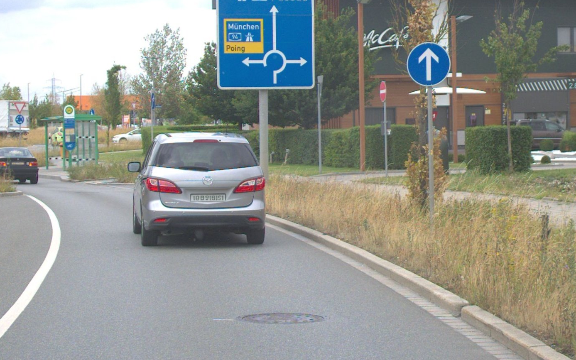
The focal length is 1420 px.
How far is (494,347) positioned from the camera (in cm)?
1031

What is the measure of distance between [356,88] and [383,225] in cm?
3816

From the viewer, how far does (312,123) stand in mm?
57923

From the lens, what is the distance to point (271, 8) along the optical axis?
118 feet

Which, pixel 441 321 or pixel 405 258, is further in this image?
pixel 405 258

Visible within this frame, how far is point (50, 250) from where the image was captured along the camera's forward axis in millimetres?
19800

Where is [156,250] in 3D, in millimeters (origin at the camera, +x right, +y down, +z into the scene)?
(-1804, 959, 19589)

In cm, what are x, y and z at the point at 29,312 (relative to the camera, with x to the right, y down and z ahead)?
(-228, 116, 1257)

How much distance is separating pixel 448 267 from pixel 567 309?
4.47 metres

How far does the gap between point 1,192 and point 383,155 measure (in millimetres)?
16087

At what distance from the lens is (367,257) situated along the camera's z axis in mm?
17402

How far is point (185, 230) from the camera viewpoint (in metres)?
19.3

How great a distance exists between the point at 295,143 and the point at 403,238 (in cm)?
4132

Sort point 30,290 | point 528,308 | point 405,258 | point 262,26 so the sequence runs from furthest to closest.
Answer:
point 262,26 → point 405,258 → point 30,290 → point 528,308

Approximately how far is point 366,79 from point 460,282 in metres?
42.9

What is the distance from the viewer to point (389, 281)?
15.0 metres

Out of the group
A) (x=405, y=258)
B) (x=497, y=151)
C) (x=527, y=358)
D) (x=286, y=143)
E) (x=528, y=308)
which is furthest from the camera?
(x=286, y=143)

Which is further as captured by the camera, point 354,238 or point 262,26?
point 262,26

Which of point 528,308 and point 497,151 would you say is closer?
point 528,308

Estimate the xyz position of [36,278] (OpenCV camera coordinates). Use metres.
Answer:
(-2.74, 1.07, 15.57)

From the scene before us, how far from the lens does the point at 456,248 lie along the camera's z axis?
622 inches

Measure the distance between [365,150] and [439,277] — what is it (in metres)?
37.9

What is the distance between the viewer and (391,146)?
161 ft
